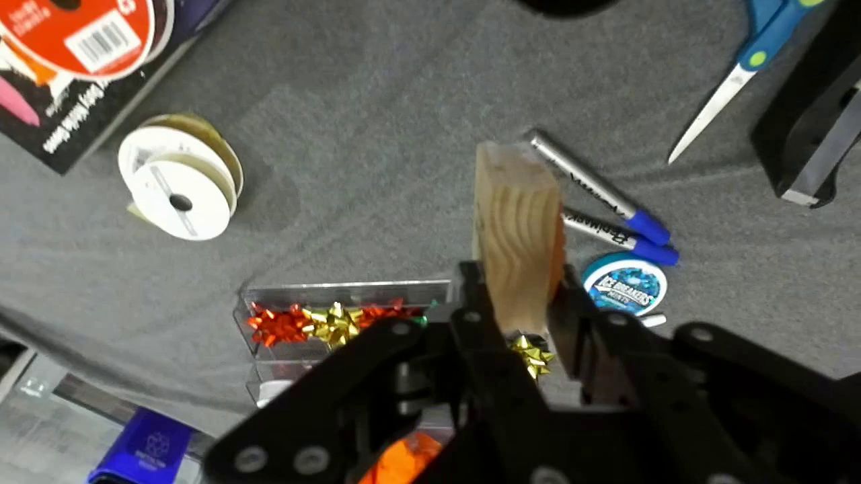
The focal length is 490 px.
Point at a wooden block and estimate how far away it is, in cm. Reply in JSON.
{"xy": [518, 234], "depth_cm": 15.4}
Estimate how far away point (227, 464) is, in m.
0.078
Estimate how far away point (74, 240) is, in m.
0.512
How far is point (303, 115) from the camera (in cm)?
40.9
